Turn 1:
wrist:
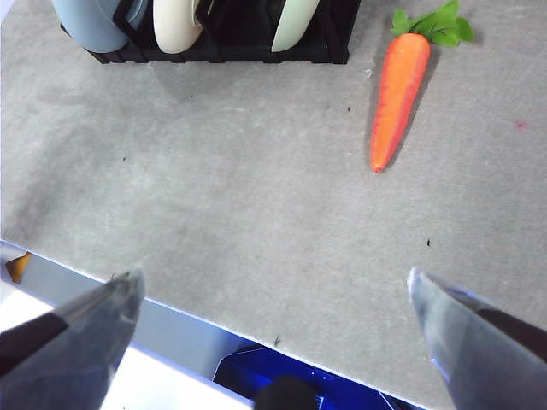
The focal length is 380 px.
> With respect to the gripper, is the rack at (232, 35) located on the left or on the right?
Left
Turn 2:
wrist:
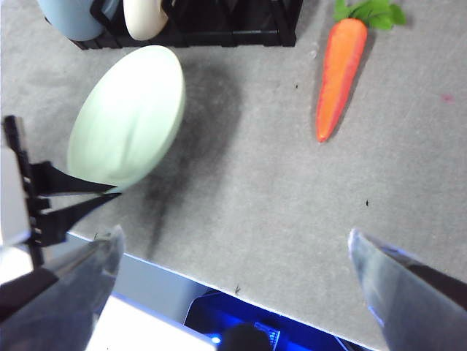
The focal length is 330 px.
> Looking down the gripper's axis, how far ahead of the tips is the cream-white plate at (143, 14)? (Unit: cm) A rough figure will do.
33 centimeters
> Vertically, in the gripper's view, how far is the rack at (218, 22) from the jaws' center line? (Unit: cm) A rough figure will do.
Up 10 centimeters
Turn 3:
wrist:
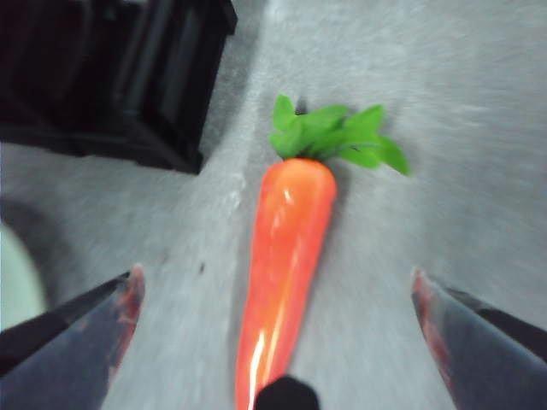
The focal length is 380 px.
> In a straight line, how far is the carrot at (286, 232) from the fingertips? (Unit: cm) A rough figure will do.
6 centimeters
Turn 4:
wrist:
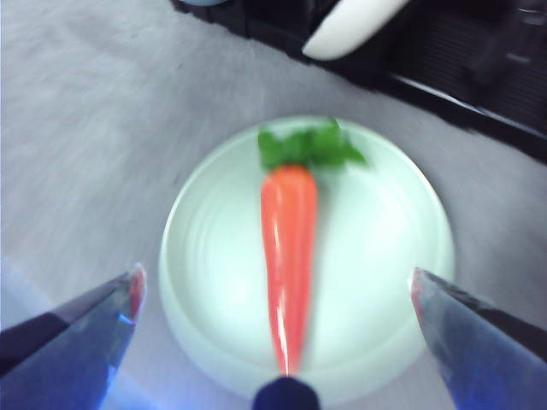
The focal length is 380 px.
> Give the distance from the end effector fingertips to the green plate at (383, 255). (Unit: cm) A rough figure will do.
16 centimeters
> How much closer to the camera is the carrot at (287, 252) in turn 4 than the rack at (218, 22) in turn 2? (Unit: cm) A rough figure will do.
20 centimeters
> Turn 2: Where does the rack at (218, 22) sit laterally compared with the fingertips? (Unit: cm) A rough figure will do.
Left 3 centimeters
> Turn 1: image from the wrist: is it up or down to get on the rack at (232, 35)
Up
